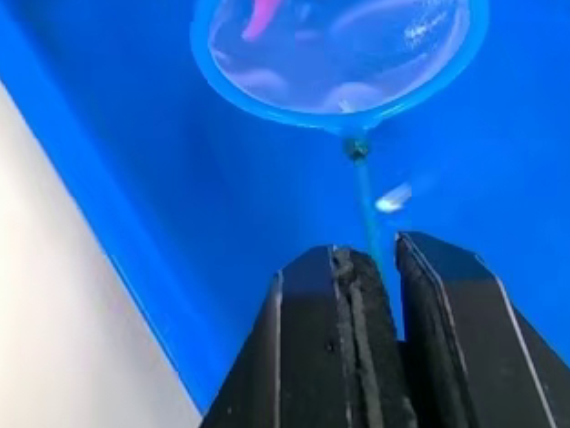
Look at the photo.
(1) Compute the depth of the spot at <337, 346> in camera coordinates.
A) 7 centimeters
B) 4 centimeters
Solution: A)
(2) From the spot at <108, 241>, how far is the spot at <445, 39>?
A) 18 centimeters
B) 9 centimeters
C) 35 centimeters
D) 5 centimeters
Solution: B)
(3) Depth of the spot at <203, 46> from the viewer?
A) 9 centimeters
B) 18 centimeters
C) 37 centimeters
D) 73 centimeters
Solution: B)
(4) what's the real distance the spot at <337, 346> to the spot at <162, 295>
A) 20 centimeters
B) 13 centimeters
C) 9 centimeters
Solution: C)
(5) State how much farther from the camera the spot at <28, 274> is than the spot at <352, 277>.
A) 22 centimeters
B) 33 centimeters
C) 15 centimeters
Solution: C)
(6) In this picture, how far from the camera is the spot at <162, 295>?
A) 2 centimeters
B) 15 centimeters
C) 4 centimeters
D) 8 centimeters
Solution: B)
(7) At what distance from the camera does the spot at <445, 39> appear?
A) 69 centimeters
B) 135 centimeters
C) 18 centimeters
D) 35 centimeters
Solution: C)
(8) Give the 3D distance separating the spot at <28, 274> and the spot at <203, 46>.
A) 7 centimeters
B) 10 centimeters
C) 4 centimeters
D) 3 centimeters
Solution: B)
